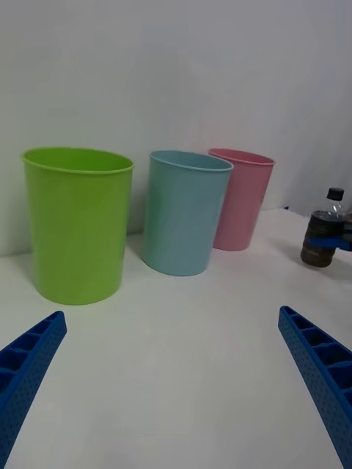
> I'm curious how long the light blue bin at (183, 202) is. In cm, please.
25.6
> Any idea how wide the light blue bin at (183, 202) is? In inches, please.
5.3
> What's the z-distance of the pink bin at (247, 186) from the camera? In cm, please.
60.0
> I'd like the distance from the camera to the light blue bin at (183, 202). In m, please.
0.485
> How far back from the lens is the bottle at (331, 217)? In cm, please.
61.1
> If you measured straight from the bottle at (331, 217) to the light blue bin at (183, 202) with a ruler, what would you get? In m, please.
0.344
